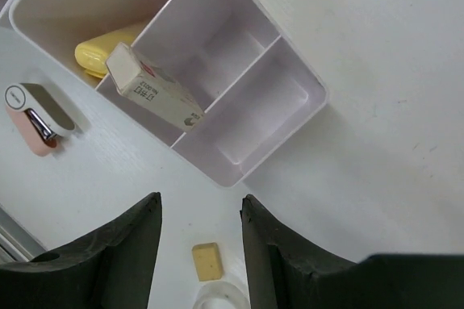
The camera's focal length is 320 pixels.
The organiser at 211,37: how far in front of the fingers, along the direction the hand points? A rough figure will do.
16 centimeters.
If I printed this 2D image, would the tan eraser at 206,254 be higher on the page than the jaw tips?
No.
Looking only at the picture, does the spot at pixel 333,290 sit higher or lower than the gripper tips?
Lower.
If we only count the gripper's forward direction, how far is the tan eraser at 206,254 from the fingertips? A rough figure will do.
4 centimeters.
